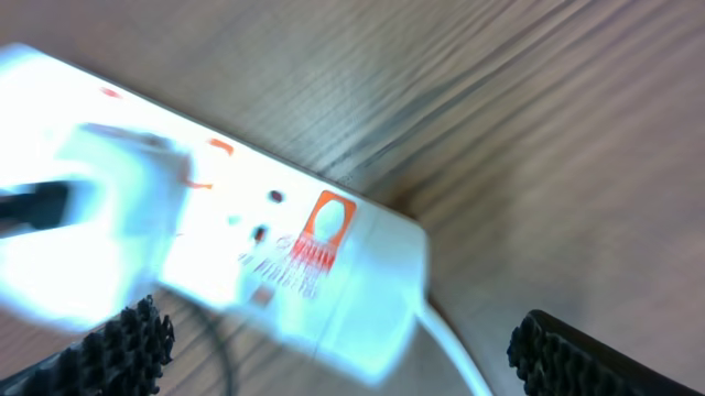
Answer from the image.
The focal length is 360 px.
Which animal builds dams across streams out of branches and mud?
A beaver
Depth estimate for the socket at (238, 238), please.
0.155 m
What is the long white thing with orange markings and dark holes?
A power strip
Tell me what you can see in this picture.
A blurry close-up shows a white power strip with orange markings and a white cord on a dark brown wood-grain surface, with a white plug-like block on the strip and two black ridged gripper fingers at the bottom edge.
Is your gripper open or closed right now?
My gripper is open, with its two black fingers set well apart.
